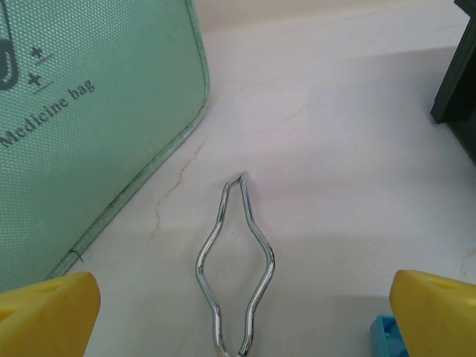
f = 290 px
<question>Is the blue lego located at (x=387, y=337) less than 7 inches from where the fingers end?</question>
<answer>Yes.</answer>
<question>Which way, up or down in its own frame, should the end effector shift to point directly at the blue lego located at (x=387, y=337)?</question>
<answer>Down.</answer>
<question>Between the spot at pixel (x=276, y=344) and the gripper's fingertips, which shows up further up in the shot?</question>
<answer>The gripper's fingertips.</answer>
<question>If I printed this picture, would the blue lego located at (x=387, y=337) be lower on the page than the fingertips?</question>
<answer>Yes.</answer>
